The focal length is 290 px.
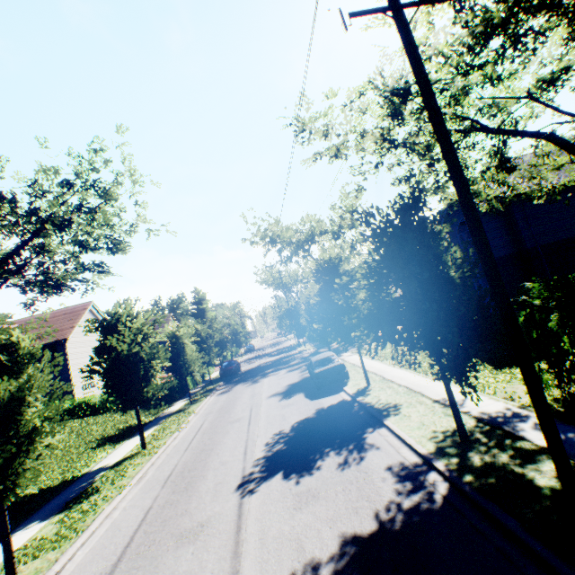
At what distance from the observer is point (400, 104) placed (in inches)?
407

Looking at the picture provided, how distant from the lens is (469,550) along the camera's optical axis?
14.3 ft

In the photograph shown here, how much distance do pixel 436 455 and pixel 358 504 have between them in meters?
2.22

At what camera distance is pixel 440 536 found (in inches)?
186

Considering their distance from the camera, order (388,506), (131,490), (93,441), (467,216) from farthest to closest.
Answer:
(93,441) > (131,490) > (388,506) > (467,216)

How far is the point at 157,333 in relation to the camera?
1465cm

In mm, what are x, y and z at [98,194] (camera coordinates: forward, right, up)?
(17922, -11789, 5797)

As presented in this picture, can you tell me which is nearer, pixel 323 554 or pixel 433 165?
pixel 323 554

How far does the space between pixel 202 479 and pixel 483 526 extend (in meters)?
7.63

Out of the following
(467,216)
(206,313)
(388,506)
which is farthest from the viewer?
(206,313)

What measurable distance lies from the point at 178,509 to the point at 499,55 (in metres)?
14.3

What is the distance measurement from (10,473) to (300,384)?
47.3ft

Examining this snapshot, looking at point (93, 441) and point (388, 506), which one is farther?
point (93, 441)

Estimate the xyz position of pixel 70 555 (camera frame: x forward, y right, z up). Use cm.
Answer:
(689, -520, -643)

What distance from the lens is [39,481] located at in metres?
12.5

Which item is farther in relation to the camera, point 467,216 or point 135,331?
point 135,331

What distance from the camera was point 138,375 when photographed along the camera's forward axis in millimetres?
13023

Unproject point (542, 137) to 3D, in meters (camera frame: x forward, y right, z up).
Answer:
(9.74, 8.63, 5.07)

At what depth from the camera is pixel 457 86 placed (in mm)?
8898

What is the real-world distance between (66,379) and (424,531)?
34718 mm

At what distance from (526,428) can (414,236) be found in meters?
5.32

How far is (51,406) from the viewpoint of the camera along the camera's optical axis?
22.7 feet

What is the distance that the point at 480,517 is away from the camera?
4.91m
